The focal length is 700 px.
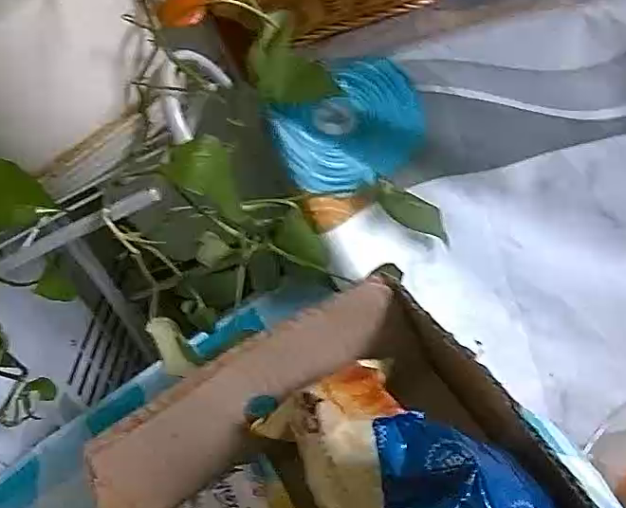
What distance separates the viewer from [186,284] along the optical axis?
1.482 ft

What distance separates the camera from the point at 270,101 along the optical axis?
460mm

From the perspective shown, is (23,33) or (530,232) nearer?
(23,33)

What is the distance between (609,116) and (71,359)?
0.567m

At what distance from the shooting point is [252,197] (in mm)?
478

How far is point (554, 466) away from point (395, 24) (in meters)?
0.344

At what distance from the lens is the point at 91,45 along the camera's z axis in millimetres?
430

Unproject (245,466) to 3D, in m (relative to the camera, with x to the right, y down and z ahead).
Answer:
(-0.037, 0.111, 0.361)

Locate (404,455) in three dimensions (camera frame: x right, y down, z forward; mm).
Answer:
(31, 70, 237)

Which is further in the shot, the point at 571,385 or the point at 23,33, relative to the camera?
the point at 571,385

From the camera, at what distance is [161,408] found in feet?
1.160

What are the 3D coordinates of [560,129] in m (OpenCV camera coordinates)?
(0.162, -0.088, 0.451)

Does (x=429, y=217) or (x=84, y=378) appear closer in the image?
(x=429, y=217)

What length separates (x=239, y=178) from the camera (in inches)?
18.75

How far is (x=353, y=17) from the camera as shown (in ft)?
1.641

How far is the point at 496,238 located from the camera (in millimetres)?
508

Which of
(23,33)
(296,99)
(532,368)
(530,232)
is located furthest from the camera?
(532,368)

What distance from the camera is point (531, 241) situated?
0.507 metres

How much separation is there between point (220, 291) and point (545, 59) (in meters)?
0.256

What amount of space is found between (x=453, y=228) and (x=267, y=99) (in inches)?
6.38

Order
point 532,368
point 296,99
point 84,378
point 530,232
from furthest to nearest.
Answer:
point 84,378 → point 532,368 → point 530,232 → point 296,99

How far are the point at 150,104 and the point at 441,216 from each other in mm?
216

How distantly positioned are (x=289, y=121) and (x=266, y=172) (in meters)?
0.038
